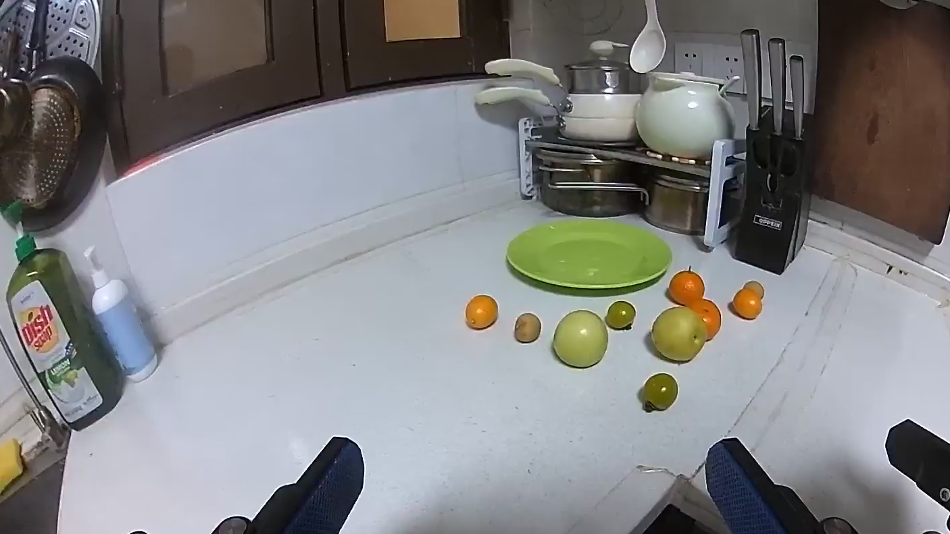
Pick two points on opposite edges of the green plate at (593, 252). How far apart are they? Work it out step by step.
Actual span ≈ 22.2 cm
Edges: (507, 254), (671, 254)
Span in pixels = 671 - 507 = 164 px
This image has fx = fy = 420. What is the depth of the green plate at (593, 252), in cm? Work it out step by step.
Distance = focal length * actual span / span in pixels = 420 * 22.2 / 164 = 56.9 cm
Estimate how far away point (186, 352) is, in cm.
40.7
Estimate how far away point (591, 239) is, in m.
0.624
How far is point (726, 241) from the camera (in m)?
0.627
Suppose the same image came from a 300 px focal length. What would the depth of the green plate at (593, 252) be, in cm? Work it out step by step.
Distance = focal length * actual span / span in pixels = 300 * 22.2 / 164 = 40.6 cm
